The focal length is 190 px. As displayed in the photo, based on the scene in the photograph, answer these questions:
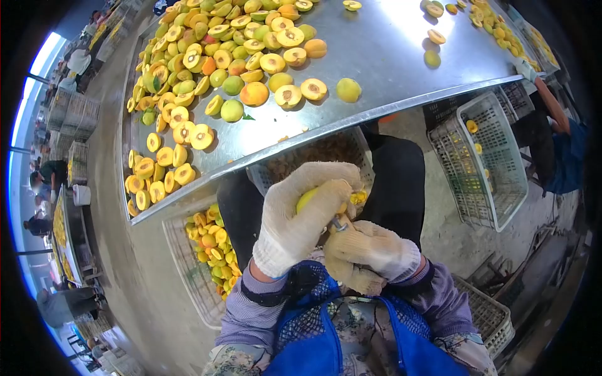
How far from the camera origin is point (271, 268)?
7.28 inches

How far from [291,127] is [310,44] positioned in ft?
0.770

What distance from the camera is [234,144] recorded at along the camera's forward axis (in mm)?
459

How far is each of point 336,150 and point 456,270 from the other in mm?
864

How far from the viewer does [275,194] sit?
0.170 metres

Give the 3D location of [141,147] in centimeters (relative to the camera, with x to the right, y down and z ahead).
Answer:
(-59.3, -12.0, 51.2)

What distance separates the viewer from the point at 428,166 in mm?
748

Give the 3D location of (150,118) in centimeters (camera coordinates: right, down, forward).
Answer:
(-54.3, -21.9, 49.6)

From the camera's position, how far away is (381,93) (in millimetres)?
416

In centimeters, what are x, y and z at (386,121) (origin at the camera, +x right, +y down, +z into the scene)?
(36.9, -26.8, 78.4)

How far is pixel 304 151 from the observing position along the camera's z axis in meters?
0.720

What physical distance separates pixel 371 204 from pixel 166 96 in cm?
67.4

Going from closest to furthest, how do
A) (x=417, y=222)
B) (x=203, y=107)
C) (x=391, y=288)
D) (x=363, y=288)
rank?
1. (x=363, y=288)
2. (x=391, y=288)
3. (x=417, y=222)
4. (x=203, y=107)

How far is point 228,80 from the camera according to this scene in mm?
434

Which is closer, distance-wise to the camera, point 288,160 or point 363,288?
point 363,288

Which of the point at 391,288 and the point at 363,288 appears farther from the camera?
the point at 391,288

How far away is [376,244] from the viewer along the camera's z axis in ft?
0.552

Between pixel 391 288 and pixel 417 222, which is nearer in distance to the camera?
pixel 391 288

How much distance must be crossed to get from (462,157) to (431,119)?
0.260 metres

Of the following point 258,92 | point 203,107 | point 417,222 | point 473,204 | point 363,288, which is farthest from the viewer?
point 473,204

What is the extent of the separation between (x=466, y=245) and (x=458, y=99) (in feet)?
2.485

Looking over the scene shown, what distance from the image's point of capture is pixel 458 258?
0.664 meters

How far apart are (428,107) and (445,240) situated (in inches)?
25.31
